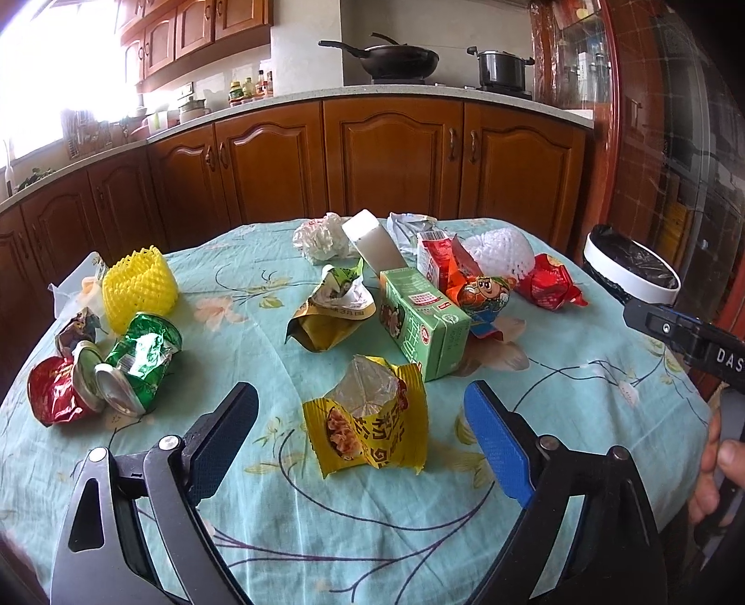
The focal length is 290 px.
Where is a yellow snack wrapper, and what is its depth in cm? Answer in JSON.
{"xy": [368, 424], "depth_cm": 11.3}
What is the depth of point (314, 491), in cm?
13.0
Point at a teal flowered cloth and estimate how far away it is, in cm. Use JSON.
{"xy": [233, 289], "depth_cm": 30.8}
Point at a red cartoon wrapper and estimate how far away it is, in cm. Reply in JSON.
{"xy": [480, 289], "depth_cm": 19.9}
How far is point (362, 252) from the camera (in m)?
0.24
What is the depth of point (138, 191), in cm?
96.1
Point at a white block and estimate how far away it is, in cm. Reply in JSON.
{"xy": [375, 247], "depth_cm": 23.8}
